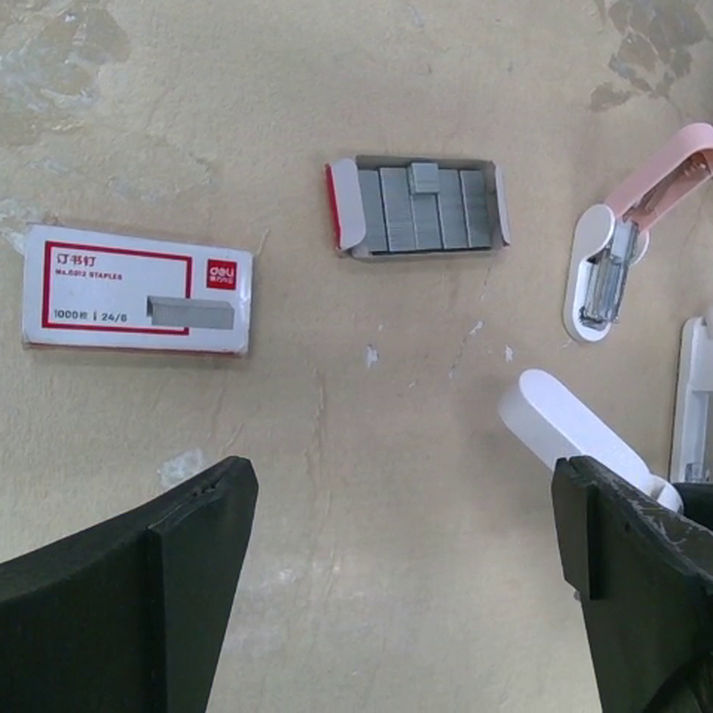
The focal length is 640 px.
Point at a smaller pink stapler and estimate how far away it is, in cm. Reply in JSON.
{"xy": [609, 241], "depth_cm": 30.9}
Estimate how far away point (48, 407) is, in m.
0.207
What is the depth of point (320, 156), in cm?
25.6
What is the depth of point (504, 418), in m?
0.228
